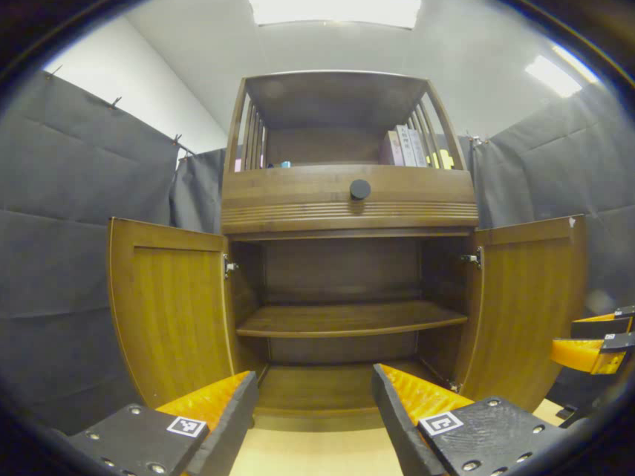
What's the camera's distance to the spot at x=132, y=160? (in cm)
Roughly 14.4 cm from the viewpoint.
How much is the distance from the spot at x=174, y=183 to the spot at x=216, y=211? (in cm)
I'd say 6.0 cm.
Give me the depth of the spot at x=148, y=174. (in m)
The spot at x=148, y=174 sits about 0.164 m away.
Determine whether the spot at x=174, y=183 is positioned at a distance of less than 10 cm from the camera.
no
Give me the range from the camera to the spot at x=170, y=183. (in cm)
Its depth is about 19.1 cm.
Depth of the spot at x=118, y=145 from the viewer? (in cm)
Depth: 12.6 cm.
